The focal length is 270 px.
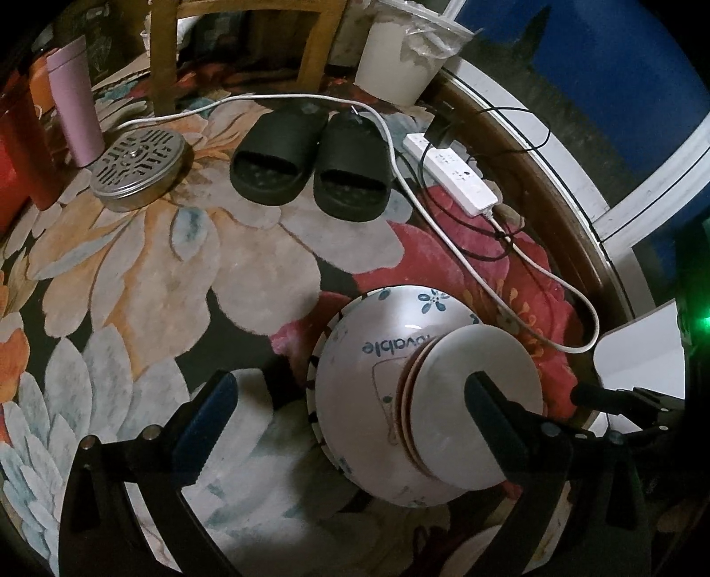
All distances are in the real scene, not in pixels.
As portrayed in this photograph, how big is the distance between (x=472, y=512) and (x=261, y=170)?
18.80 inches

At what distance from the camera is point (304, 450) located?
0.21 meters

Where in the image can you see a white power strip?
(453,178)

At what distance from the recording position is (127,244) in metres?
0.22

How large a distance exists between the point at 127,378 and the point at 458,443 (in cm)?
27.3

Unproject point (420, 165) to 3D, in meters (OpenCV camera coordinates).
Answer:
(0.106, -0.207, 0.393)

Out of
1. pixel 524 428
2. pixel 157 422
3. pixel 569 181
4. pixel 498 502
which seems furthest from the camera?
pixel 569 181

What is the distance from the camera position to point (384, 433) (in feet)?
0.64

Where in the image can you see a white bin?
(408, 58)

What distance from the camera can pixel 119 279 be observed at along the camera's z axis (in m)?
0.21

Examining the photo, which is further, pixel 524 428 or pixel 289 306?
pixel 289 306

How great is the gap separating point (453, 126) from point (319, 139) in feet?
0.77

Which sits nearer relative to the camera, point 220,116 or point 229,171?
point 229,171

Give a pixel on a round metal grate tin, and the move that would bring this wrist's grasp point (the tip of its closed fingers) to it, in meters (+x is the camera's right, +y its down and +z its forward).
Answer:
[137,164], offset (-0.261, -0.193, 0.093)

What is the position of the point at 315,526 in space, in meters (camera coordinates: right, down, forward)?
(-0.034, 0.205, 0.177)

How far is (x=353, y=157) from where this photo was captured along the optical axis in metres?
0.31

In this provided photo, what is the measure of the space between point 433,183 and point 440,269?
6.77 inches

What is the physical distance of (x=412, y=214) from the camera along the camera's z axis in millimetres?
362

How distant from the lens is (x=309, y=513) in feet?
0.60

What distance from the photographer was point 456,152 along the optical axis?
488mm

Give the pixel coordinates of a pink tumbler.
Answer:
[75,111]
